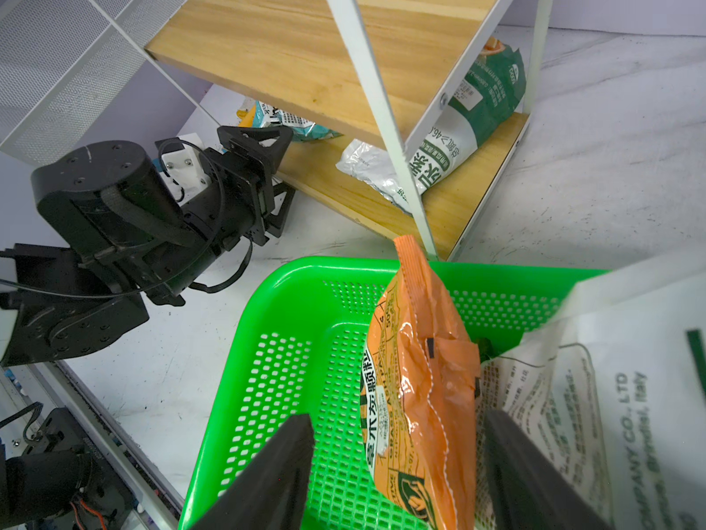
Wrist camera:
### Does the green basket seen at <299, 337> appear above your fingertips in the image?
yes

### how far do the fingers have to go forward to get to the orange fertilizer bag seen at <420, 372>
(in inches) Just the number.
2.1

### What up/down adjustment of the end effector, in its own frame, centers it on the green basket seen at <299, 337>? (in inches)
down 4.9

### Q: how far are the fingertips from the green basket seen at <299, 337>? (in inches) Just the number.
9.6

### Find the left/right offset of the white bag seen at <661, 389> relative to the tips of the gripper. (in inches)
right 2.5

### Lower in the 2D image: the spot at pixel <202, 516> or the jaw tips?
the spot at pixel <202, 516>

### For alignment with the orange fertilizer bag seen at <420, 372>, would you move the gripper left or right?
right

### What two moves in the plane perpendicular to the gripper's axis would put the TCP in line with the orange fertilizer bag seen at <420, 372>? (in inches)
right 0.5 / down 1.3

